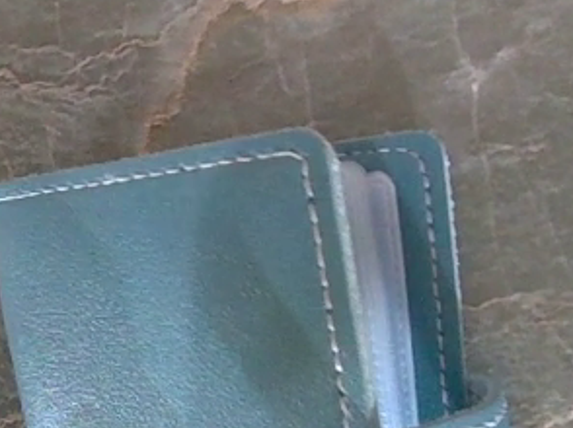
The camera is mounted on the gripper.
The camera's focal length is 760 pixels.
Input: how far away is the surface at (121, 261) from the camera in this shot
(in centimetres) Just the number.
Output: 11.4
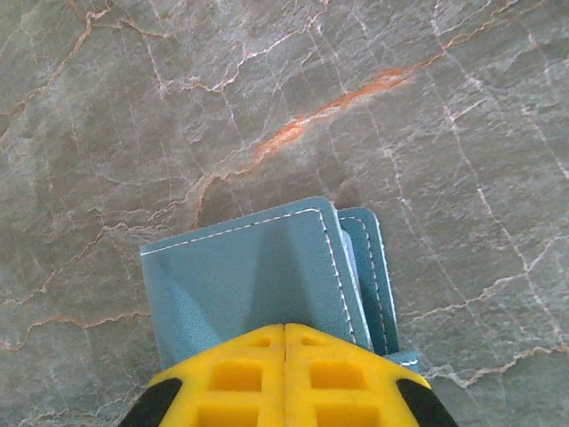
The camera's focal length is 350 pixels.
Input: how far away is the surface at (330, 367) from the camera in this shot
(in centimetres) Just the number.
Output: 7.1
